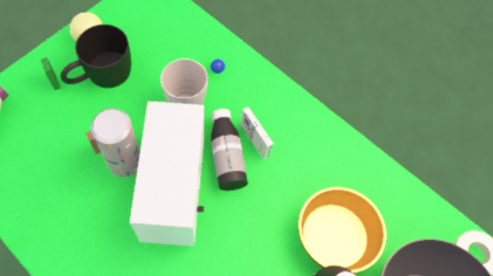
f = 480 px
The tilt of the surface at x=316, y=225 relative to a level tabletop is 0°.
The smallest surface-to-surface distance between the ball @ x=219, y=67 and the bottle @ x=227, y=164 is 84 millimetres.
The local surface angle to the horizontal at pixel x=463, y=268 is 64°.
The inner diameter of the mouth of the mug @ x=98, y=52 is 82 millimetres.
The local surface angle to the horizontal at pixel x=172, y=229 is 88°.
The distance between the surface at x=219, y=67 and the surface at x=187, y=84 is 64 millimetres.
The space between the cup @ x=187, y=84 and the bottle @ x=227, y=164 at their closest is 21 millimetres.
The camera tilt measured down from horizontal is 64°.
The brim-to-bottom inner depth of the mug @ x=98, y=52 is 69 millimetres.
